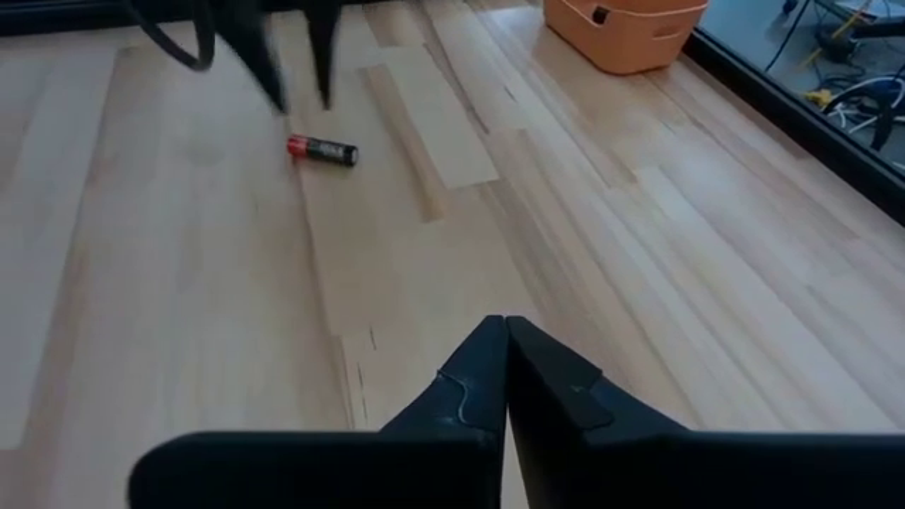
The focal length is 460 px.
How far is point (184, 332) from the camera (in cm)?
23.9
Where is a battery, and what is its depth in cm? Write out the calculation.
Position in the image: (323, 150)
Edges: (288, 144), (357, 156)
Size in pixels = sqrt((357 - 288)^2 + (156 - 144)^2) = 70 px
Actual size ≈ 5.1 cm
Distance from the camera = focal length * actual size / size in pixels = 460 * 5.1 / 70 = 33.5 cm
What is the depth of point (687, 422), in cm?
22.2
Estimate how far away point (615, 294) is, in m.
0.268
